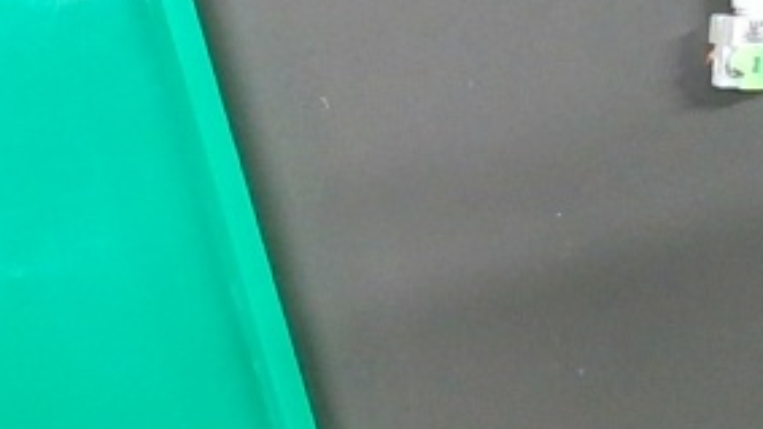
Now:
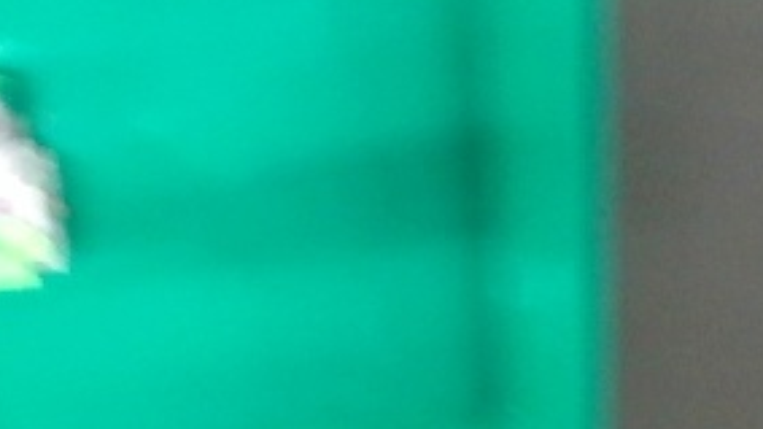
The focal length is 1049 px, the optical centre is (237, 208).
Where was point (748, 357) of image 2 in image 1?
[433, 394]
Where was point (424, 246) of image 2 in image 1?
[198, 335]
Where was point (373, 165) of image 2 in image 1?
[156, 285]
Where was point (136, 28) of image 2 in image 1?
[3, 215]
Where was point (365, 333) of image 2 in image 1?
[173, 398]
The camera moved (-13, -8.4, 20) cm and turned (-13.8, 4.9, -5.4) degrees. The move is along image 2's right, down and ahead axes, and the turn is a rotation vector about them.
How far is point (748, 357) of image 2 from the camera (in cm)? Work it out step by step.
Match in image 1: (433, 394)
Lens distortion: small
With the camera's turn undone = (433, 394) rotated by (13.8, -4.9, 5.4) degrees = (333, 152)
Disparity in x = 333 - 748 = -415 px
Pixels from centre = 333 - 237 = 96 px
Depth = (focal length * move right - pixels from centre * move ahead) / disparity = (1049 * (-13) - 96 * 20) / (-415) = (-13637 - 1920) / (-415) = -15557 / (-415) = 37.5 cm
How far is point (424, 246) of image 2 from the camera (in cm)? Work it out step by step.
Match in image 1: (198, 335)
Lens distortion: small
With the camera's turn undone = (198, 335) rotated by (13.8, -4.9, 5.4) degrees = (107, 73)
Disparity in x = 107 - 424 = -317 px
Pixels from centre = 107 - 237 = -130 px
Depth = (focal length * move right - pixels from centre * move ahead) / disparity = (1049 * (-13) - (-130) * 20) / (-317) = (-13637 - (-2600)) / (-317) = -11037 / (-317) = 34.8 cm
